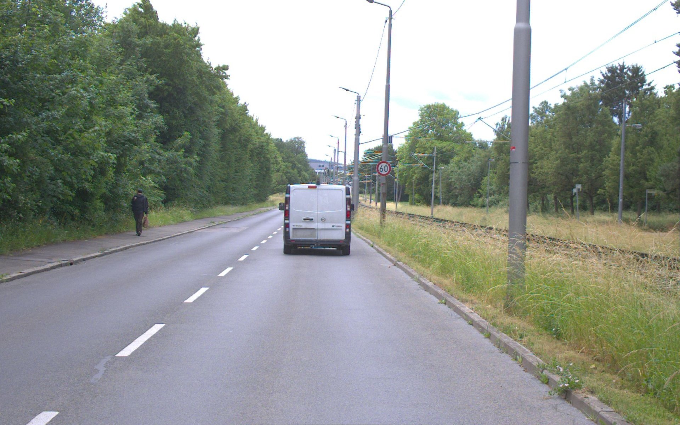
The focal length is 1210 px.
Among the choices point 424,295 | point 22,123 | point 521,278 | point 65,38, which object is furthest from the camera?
point 65,38

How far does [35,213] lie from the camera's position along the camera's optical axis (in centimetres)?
3131

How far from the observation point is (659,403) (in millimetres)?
8388

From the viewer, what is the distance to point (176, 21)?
7533 cm

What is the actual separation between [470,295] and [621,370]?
746 cm

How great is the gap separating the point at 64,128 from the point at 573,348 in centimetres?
2008

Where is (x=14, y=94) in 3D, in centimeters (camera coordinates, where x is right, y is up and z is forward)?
(-744, 261, 2797)

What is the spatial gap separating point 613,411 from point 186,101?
67898 millimetres

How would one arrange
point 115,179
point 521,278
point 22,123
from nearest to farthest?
point 521,278 < point 22,123 < point 115,179

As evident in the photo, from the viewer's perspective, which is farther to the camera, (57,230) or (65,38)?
(65,38)

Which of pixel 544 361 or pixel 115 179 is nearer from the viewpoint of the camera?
pixel 544 361

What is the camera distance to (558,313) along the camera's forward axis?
511 inches

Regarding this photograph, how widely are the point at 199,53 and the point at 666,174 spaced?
96.6 feet

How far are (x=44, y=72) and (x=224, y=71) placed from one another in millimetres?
48450

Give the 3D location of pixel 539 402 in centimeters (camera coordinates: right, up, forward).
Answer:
(151, -144, 908)

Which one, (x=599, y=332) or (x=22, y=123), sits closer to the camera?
(x=599, y=332)

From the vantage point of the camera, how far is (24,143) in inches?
1152

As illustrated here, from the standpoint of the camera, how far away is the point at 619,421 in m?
7.85

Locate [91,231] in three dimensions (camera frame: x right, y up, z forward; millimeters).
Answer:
(-7557, -696, 37173)

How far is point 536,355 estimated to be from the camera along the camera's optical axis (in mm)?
11111

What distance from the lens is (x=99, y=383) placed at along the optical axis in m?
9.78

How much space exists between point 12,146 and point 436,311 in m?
13.5

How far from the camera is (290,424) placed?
8.04 meters
